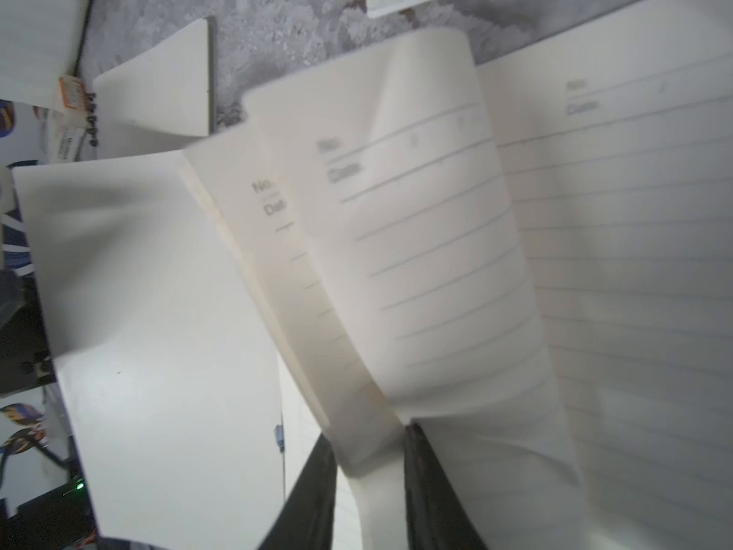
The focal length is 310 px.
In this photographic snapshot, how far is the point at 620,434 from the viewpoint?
86 millimetres

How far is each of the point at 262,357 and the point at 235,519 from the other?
108mm

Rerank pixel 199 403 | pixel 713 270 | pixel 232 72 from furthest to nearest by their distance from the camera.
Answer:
pixel 199 403
pixel 232 72
pixel 713 270

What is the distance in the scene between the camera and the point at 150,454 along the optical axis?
0.215 meters

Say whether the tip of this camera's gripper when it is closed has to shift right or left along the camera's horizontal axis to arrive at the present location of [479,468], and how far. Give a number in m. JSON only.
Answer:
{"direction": "right", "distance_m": 0.035}

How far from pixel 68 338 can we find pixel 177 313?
0.078 metres

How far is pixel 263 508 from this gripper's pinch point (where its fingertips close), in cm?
13.4

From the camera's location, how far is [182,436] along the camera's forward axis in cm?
20.6

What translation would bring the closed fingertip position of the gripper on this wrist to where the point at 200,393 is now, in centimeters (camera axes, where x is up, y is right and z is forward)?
(-1.9, -10.5, 9.9)

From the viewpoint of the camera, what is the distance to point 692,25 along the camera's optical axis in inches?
2.74

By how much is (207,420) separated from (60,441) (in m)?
0.528

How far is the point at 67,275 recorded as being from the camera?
19.8 centimetres

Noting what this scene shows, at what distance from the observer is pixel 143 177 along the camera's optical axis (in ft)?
0.658

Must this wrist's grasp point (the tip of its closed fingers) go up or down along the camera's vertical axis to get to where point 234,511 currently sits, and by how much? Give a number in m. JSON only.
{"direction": "down", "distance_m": 0.089}

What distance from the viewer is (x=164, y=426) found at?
0.686ft

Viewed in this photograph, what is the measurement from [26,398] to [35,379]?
1.803ft

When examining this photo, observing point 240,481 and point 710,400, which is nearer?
point 710,400

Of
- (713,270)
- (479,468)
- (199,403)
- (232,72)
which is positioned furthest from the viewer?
(199,403)

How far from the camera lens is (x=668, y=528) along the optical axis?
0.081 meters

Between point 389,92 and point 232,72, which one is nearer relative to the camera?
point 389,92

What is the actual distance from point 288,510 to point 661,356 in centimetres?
9.8

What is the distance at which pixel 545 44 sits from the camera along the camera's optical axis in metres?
0.087

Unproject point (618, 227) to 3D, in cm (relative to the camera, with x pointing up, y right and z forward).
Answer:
(1.2, 6.8, 8.1)

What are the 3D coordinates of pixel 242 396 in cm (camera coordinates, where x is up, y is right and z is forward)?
(-6.5, -7.2, 18.2)

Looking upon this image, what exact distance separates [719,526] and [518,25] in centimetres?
13.6

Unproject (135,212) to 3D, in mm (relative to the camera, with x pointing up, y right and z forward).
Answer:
(37, -146, 199)
